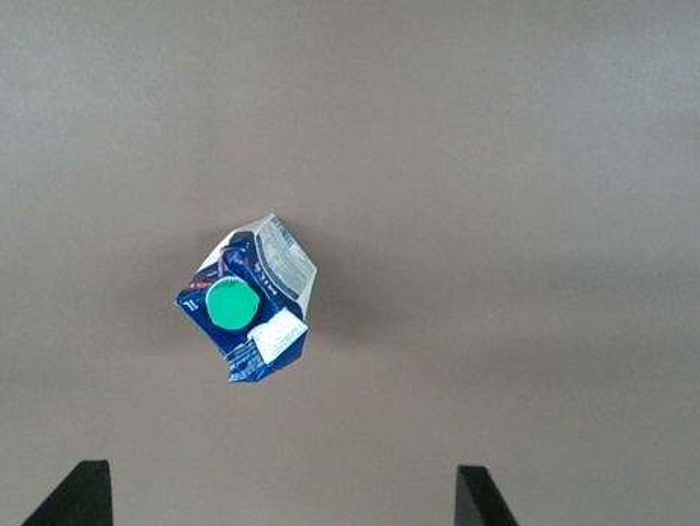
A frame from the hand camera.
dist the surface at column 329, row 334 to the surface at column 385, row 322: 5.6 centimetres.
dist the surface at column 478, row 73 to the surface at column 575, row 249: 19.1 centimetres.
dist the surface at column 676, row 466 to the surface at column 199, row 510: 50.3 centimetres.
